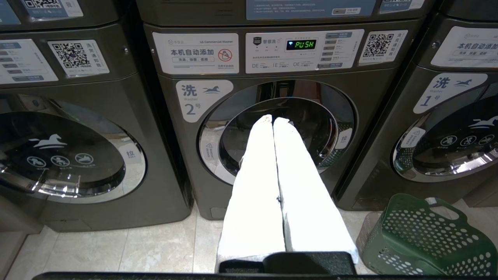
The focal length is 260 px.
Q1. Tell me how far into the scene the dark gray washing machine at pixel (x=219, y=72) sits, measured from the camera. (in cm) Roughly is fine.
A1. 64 cm

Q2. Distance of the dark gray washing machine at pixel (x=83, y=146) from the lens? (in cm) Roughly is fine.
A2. 81 cm

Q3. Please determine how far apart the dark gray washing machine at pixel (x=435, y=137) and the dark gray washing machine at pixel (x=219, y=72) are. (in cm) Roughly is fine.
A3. 80 cm

